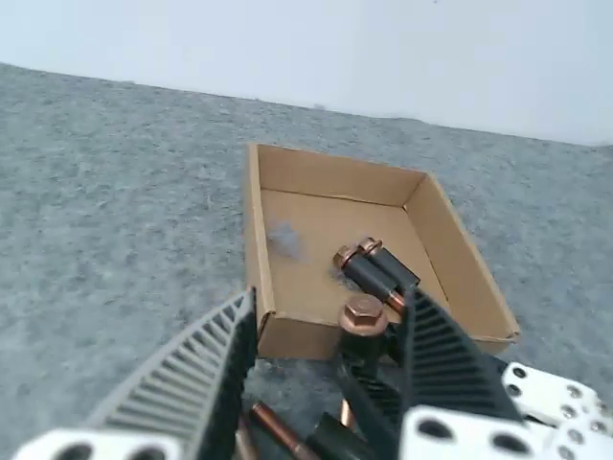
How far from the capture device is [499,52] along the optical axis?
0.477 m

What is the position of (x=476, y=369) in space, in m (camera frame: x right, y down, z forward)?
(0.036, 0.029, 0.092)

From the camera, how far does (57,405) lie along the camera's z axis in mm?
178

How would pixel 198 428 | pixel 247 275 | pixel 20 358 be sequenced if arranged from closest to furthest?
1. pixel 198 428
2. pixel 20 358
3. pixel 247 275

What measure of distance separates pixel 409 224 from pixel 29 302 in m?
0.256

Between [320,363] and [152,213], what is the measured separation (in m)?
0.133

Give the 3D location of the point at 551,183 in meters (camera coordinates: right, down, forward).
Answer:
(0.259, -0.053, 0.461)

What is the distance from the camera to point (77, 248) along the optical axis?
227 mm

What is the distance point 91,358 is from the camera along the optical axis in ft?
0.634

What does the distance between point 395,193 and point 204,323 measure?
26.7 cm

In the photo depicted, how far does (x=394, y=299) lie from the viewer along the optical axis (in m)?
0.256

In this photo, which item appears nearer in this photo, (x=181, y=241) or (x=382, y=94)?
(x=181, y=241)

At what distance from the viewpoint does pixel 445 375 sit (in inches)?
3.58

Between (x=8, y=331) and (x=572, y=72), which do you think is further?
(x=572, y=72)

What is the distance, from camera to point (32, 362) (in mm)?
187

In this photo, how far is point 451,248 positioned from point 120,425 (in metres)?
0.261

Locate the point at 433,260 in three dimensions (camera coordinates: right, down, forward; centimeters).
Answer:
(9.2, 1.9, 31.3)

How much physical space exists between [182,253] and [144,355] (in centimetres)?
6.6

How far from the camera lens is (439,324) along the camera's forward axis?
109mm

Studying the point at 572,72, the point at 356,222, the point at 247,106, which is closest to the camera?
the point at 356,222

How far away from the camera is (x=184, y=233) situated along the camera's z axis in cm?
25.8

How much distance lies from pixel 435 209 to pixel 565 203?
0.202 meters

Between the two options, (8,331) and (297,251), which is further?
(297,251)
